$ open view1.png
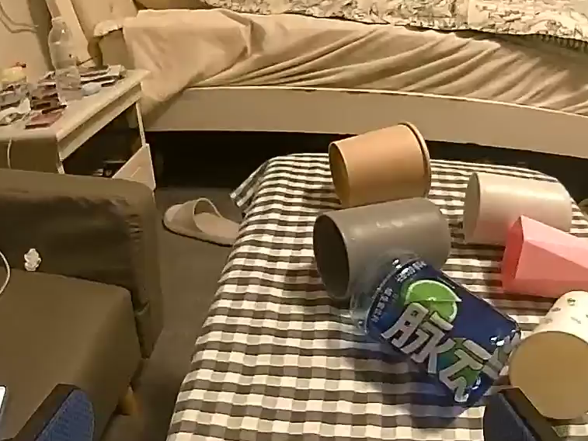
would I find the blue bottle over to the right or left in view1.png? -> right
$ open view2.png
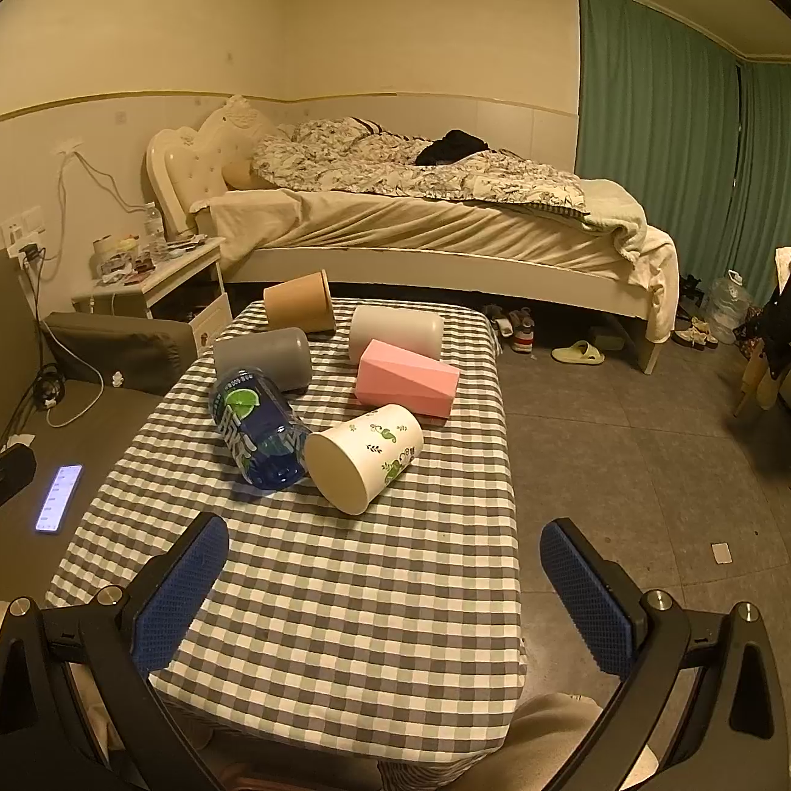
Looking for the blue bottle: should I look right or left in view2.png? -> left
